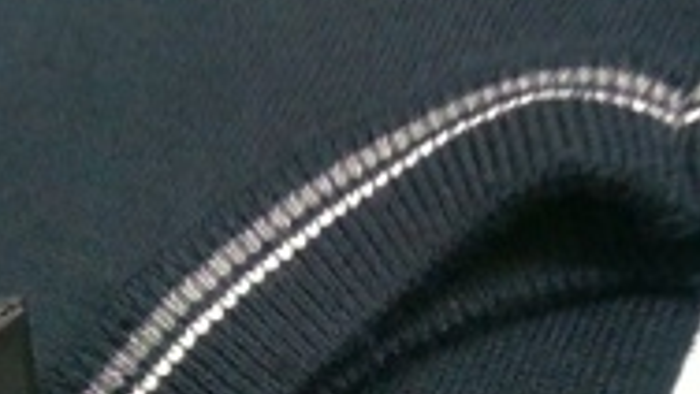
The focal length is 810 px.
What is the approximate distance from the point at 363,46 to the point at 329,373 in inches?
1.96

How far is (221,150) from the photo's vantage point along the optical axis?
0.352 ft

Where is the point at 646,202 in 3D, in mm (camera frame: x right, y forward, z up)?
(33, 91, -1)

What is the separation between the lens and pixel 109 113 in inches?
4.66

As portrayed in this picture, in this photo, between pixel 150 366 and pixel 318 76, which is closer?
pixel 150 366

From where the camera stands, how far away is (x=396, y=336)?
0.089 meters

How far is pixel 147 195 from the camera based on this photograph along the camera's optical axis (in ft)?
0.342

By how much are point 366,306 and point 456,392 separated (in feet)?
0.045

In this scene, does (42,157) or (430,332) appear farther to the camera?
(42,157)

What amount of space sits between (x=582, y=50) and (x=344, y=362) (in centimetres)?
4.8

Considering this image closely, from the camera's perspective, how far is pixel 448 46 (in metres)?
0.112

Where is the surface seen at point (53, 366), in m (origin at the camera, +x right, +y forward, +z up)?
(-0.033, 0.089, -0.019)

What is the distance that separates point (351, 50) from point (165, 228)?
37 millimetres

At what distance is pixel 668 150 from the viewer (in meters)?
0.093

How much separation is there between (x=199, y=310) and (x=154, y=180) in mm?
25

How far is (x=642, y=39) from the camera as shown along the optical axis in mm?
102

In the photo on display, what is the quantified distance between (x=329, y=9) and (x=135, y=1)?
3.4 centimetres

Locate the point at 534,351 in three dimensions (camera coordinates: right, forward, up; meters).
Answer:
(0.021, 0.091, -0.018)

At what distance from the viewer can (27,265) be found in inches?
3.95

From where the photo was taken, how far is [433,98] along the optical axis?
98 millimetres
